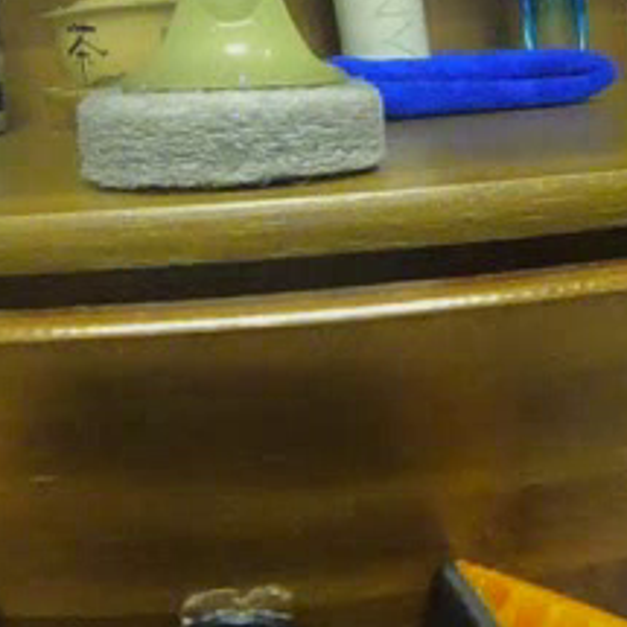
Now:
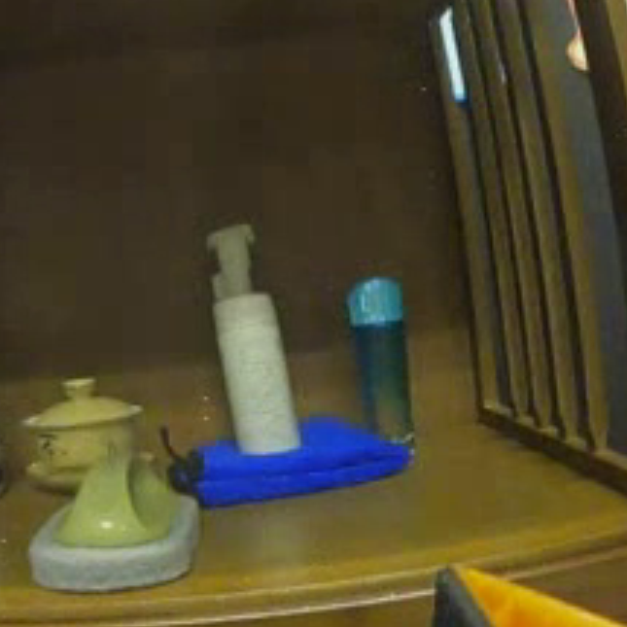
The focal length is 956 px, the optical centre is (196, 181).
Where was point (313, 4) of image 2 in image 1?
out of view
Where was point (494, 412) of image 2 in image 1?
out of view
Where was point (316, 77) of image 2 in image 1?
out of view
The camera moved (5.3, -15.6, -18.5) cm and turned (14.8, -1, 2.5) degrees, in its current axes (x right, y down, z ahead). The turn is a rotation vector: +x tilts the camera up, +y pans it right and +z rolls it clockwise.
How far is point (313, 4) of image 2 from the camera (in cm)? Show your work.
Same point in image 1: out of view, so can't triangulate
Depth by eye ≈ 67.6 cm
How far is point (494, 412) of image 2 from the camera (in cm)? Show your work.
Same point in image 1: out of view, so can't triangulate
Depth by eye ≈ 66.1 cm
